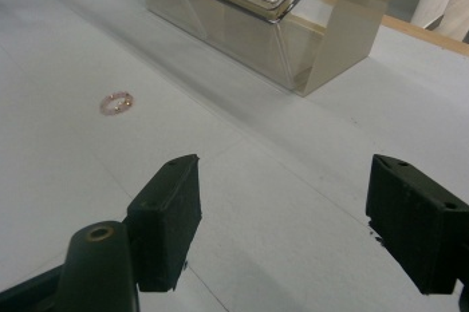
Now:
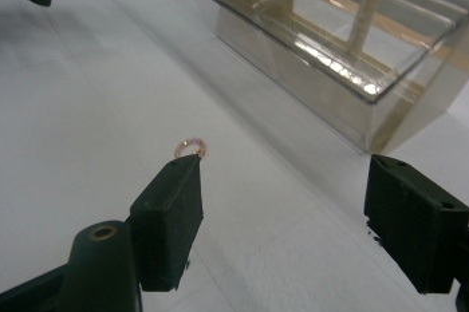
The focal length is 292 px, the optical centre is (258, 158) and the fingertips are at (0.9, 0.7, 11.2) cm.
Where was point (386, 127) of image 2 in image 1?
[306, 66]
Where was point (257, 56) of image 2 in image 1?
[186, 20]
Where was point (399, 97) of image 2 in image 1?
[310, 30]
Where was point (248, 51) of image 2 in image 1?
[177, 17]
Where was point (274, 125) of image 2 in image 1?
[202, 77]
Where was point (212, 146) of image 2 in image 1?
[139, 98]
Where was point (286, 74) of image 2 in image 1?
[212, 32]
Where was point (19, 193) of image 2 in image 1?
out of view
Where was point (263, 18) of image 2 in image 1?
out of view
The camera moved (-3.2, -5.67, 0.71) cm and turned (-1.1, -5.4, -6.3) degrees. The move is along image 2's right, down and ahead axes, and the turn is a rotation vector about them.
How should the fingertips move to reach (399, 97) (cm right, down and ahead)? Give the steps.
In image 1: (310, 30)
Lens distortion: small
Corrected for the turn = (310, 30) rotated by (1.1, 5.4, 6.3) degrees = (354, 28)
Shift in y = 28 − 97 = -69 px
Pixels from centre = 28 − 158 = -130 px
Depth = (focal length × move down − pixels from centre × move ahead) / shift = (292 × (-5.67) − (-130) × 0.71) / (-69) = (-1655.64 − (-92.3)) / (-69) = -1563.34 / (-69) = 22.7 cm
Right of the camera ≈ 11.1 cm
Down from the camera ≈ -4.9 cm
Offset = (right, down, depth) − fingertips = (11.1, -4.9, 22.7) − (0.9, 0.7, 11.2) = (10.2, -5.6, 11.5) cm
Between the fingers? no
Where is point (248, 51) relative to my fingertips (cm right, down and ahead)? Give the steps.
In image 1: (177, 17)
Lens distortion: small
Corrected for the turn = (177, 17) rotated by (1.1, 5.4, 6.3) degrees = (221, 6)
Shift in y = 6 − 51 = -45 px
Pixels from centre = 6 − 158 = -152 px
Depth = (focal length × move down − pixels from centre × move ahead) / shift = (292 × (-5.67) − (-152) × 0.71) / (-45) = (-1655.64 − (-107.92)) / (-45) = -1547.72 / (-45) = 34.4 cm
Right of the camera = (x − centre x) × depth / focal length = (248 − 258) × 34.4 / 292 = -1.2 cm
Down from the camera = (y − centre y) × depth / focal length = (51 − 158) × 34.4 / 292 = -12.6 cm
Offset = (right, down, depth) − fingertips = (-1.2, -12.6, 34.4) − (0.9, 0.7, 11.2) = (-2.1, -13.3, 23.2) cm
Between the fingers? no
